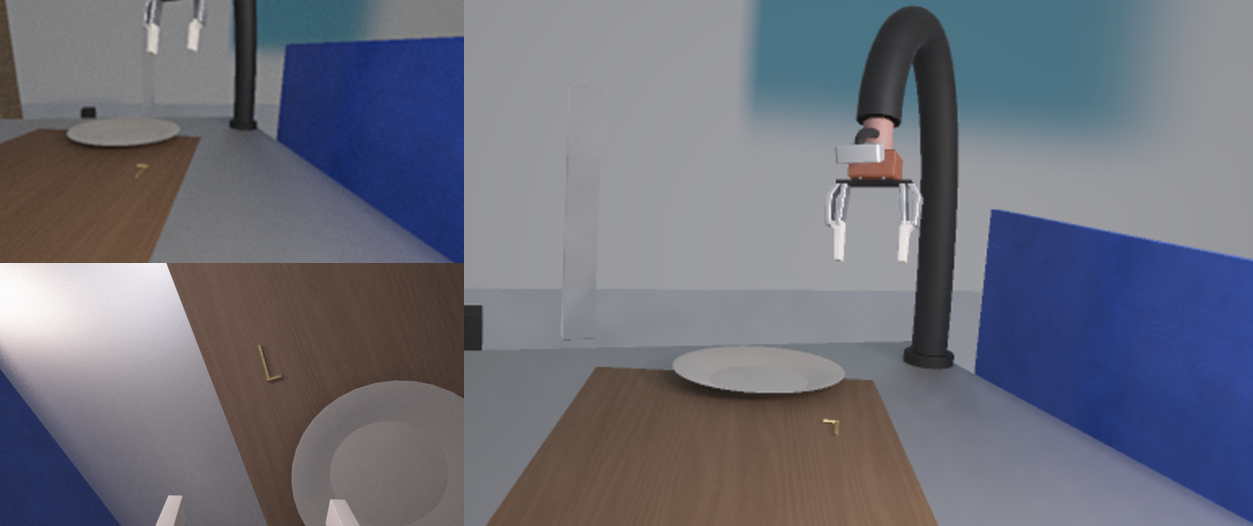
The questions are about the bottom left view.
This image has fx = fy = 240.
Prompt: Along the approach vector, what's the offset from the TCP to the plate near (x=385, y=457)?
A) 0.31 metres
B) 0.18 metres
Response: B) 0.18 metres

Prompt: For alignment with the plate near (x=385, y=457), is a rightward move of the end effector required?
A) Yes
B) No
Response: A) Yes

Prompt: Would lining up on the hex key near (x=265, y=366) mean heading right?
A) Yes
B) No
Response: A) Yes

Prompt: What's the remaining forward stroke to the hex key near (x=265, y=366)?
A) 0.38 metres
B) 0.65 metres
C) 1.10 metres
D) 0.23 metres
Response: D) 0.23 metres

